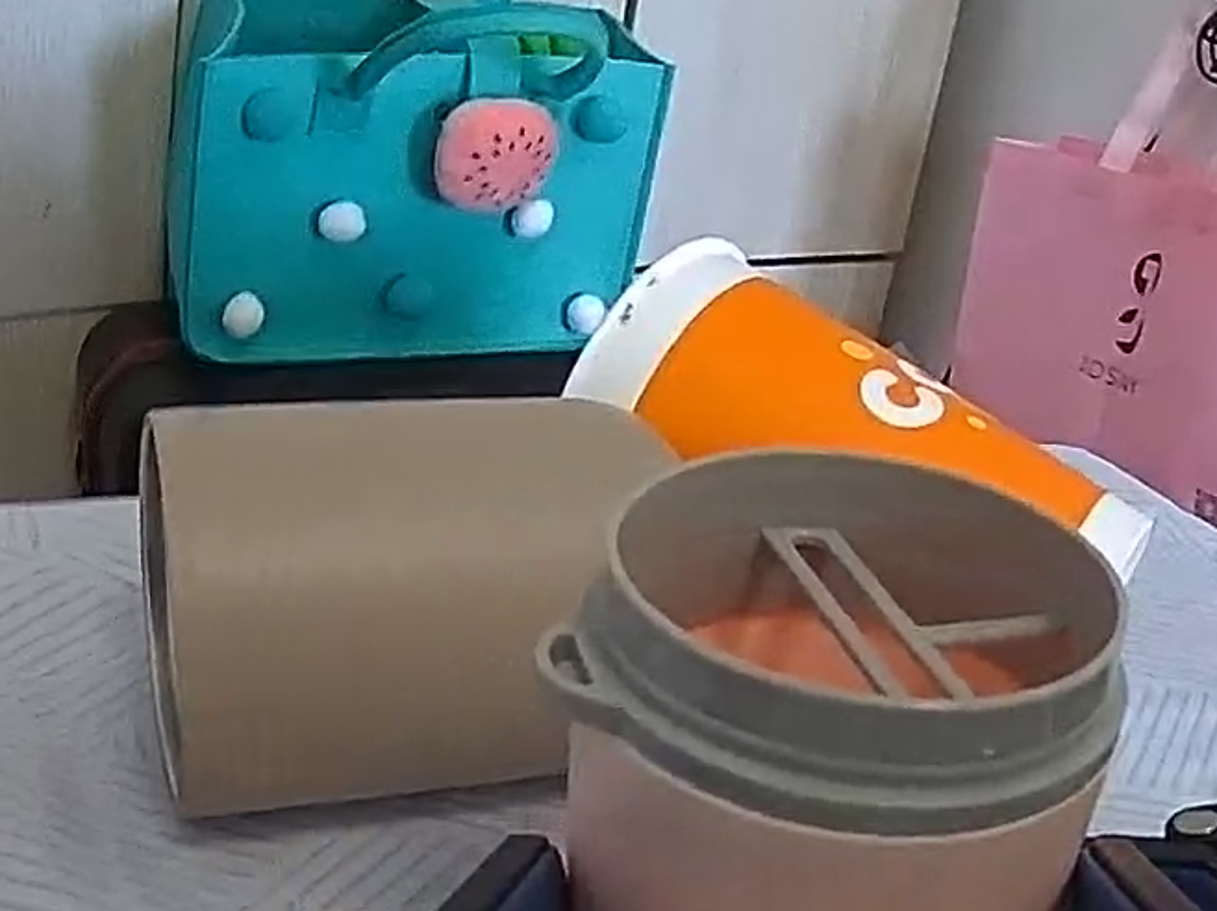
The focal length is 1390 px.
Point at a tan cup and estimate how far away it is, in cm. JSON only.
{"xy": [752, 910], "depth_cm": 13.6}
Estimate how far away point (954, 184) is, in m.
1.240
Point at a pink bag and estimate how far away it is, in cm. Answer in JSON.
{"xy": [1143, 300], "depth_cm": 98.6}
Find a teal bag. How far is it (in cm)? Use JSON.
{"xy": [393, 174], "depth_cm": 74.2}
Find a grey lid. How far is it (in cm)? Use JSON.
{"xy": [917, 560], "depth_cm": 17.1}
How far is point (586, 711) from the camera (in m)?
0.140
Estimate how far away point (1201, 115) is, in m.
0.960
